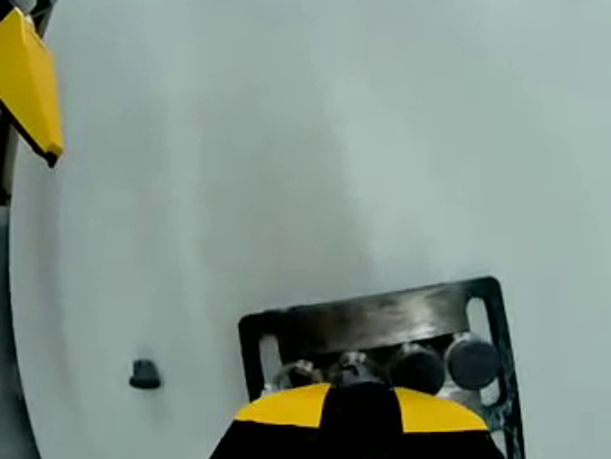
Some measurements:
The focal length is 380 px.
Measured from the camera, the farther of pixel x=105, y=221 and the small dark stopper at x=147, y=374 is pixel x=105, y=221.
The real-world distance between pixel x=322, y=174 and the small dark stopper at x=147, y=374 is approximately 0.149 m.
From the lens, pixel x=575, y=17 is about 0.209 m away.
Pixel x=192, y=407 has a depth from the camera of 0.191 m.
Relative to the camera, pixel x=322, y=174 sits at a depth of 0.209 m.
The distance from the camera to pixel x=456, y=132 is 0.203 m.
